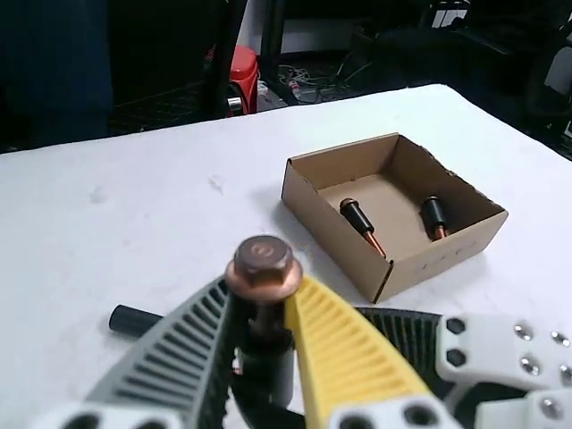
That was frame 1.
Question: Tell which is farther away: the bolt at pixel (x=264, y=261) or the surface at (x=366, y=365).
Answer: bolt at pixel (x=264, y=261)

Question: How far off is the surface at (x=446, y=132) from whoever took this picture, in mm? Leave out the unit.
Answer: 545

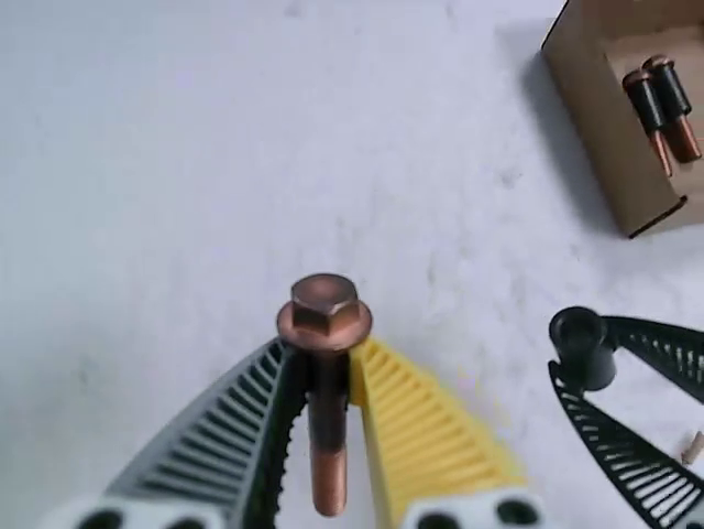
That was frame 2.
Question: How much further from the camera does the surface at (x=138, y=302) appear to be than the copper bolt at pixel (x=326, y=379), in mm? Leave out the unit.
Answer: 148

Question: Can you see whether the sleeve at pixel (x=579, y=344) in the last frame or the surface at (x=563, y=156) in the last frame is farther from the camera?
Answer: surface at (x=563, y=156) in the last frame

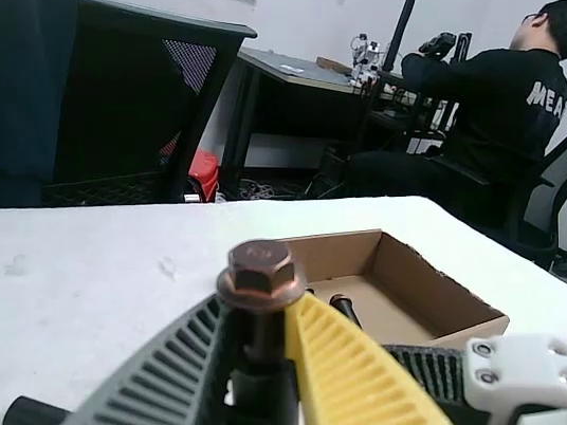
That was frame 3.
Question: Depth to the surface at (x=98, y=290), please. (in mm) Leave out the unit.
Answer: 325

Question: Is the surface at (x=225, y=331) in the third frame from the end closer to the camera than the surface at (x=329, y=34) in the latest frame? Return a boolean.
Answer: True

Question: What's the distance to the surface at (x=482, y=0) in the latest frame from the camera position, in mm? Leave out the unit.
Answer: 2617

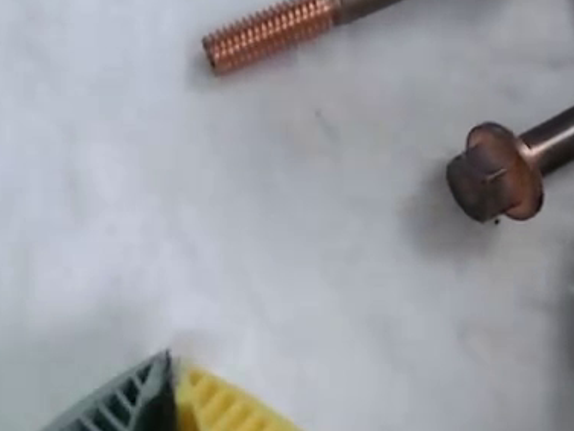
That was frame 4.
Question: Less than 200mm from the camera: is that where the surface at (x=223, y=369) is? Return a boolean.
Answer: True

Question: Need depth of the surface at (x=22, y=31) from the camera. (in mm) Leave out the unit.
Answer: 142

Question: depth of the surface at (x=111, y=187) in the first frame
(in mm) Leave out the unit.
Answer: 359

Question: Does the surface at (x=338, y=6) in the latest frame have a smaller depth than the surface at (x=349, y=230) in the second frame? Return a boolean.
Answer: True

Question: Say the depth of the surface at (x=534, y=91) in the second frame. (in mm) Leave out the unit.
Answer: 322

